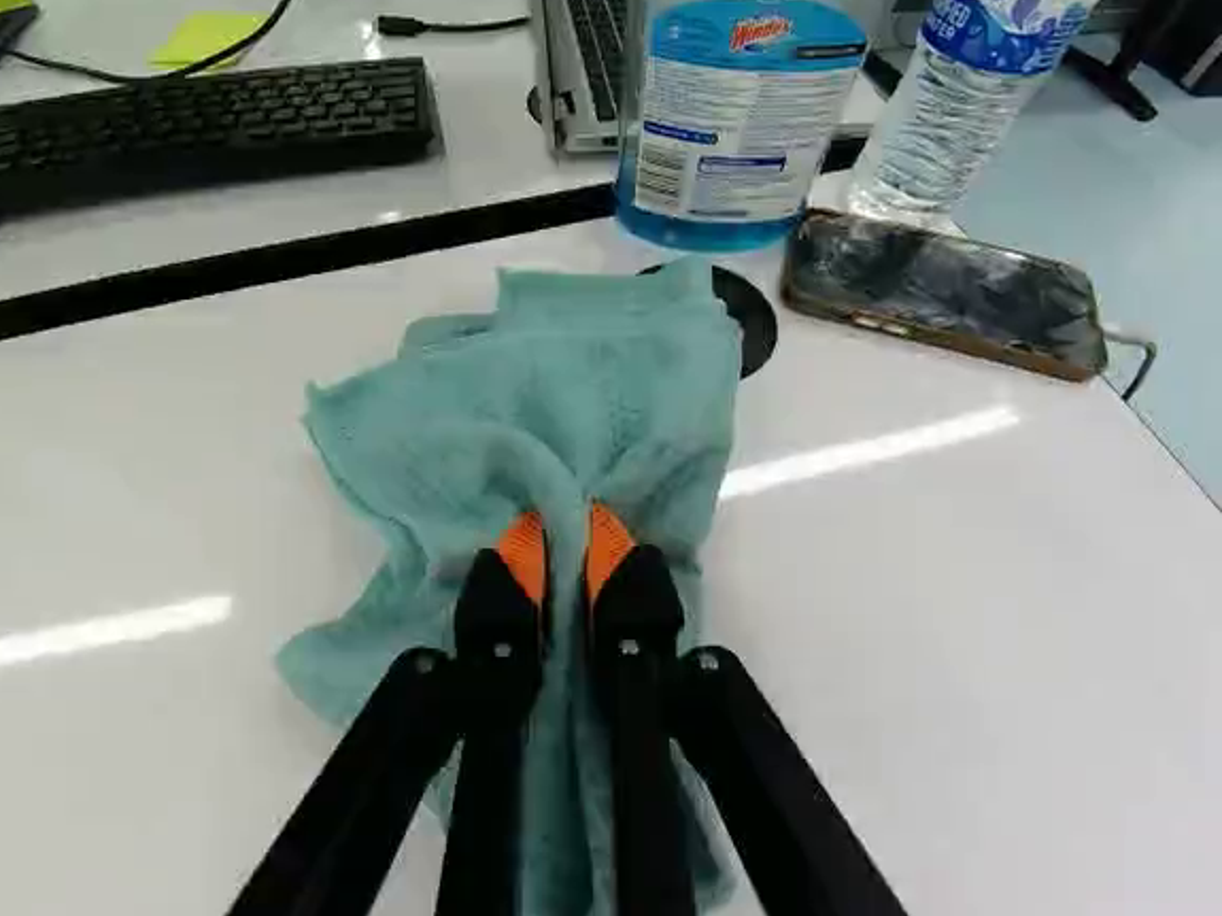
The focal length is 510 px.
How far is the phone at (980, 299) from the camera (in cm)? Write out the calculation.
Physical span ≈ 17.1 cm
Edge pixels: (784, 251), (1106, 331)
Apparent span = √((1106 - 784)² + (331 - 251)²) = 332 px
Depth = focal length × physical span / apparent span = 510 × 17.1 / 332 = 26.3 cm
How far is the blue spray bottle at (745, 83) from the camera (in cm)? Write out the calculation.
Physical span ≈ 10.5 cm
Edge pixels: (624, 77), (851, 90)
Apparent span = √((851 - 624)² + (90 - 77)²) = 227 px
Depth = focal length × physical span / apparent span = 510 × 10.5 / 227 = 23.6 cm
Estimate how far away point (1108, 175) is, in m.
1.564
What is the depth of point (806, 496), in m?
0.229
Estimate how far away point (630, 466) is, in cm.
17.3
